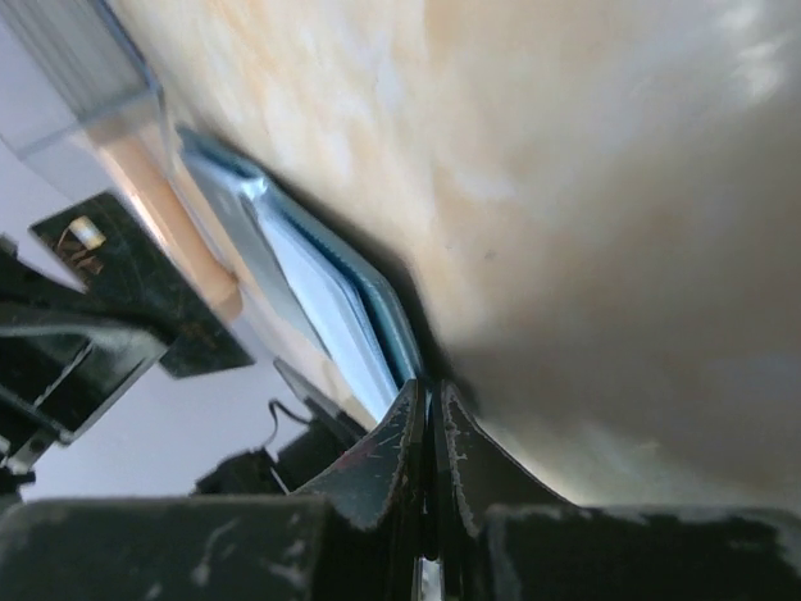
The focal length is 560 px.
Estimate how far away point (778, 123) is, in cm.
4.2
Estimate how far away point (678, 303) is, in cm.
6.3
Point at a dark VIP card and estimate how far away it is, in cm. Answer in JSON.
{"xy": [94, 236], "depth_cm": 20.3}
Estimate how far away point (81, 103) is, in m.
0.225
